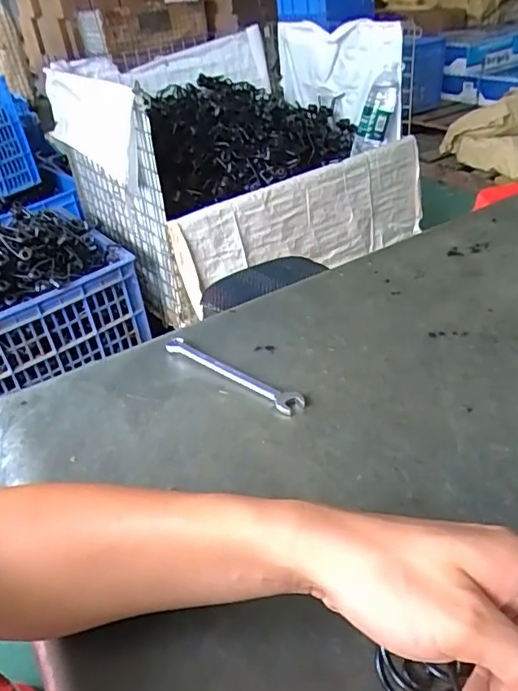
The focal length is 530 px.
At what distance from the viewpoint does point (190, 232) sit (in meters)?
1.457

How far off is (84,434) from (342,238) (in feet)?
4.704

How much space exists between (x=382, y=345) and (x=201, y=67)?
1785 mm

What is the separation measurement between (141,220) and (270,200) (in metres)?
0.379

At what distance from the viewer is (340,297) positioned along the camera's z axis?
0.609 m

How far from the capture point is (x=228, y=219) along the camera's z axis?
150.2 cm

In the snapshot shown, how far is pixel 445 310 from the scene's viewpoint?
22.33 inches

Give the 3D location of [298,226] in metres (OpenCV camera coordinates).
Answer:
(0.121, -0.366, 1.640)

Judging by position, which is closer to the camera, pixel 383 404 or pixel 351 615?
pixel 351 615

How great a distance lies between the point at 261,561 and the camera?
0.263 m

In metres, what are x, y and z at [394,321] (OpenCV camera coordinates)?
(0.143, -0.025, 0.562)

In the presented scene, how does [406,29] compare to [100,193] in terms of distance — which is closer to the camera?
[406,29]

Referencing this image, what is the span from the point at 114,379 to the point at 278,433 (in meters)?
0.179

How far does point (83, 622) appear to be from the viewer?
1.008 ft

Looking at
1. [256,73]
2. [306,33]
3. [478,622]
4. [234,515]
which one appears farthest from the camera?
[256,73]

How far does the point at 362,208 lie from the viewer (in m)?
1.767

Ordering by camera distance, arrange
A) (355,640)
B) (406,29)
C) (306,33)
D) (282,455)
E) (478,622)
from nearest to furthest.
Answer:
1. (478,622)
2. (355,640)
3. (282,455)
4. (406,29)
5. (306,33)

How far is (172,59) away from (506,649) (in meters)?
2.082

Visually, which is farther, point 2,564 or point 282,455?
point 282,455

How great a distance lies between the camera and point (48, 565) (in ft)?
0.964

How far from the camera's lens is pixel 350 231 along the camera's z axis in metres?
1.768

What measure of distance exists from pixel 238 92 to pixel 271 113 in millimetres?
170

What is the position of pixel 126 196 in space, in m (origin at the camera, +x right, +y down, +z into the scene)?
(-0.384, -0.432, 1.553)
